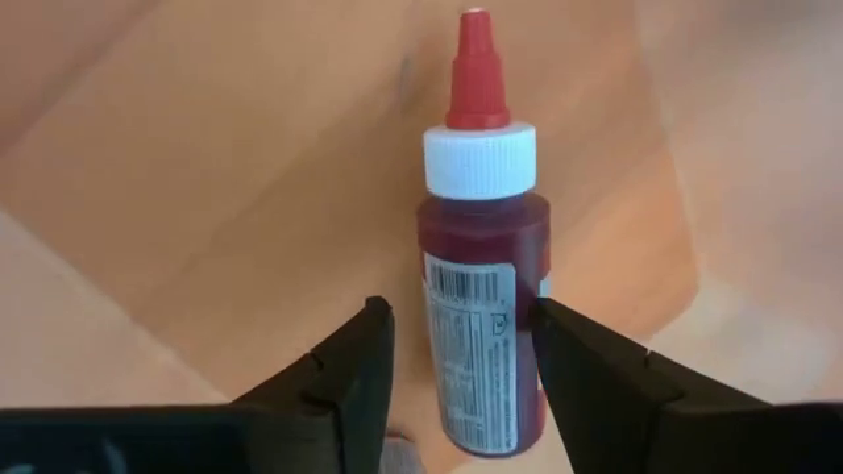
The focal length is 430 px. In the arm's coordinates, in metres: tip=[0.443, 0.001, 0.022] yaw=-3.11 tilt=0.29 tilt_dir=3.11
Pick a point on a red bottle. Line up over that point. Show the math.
Red bottle: pixel (481, 250)
Spot straight below the gripper: (464, 312)
Error right in the image ≈ 0.001 m
Error up in the image ≈ 0.020 m
Image right, in the arm's axes = (cos(yaw), sin(yaw)) = (cos(-3.11), sin(-3.11)) = (-1.000, -0.032)
Image up, in the arm's axes = (-sin(yaw), cos(yaw)) = (0.032, -1.000)
Move = error right × image right + error up × image up = 0.001 × (-1.000, -0.032) + 0.020 × (0.032, -1.000) = (0.000, -0.020) m
New position = tip + move = (0.443, 0.001) + (0.000, -0.020) = (0.443, -0.019) m
Length of the move = √(0.000² + (-0.020)²) = 0.02000 m
Lined up to begin with (within 0.02 m)? 0.02000 ≥ 0.02, so no
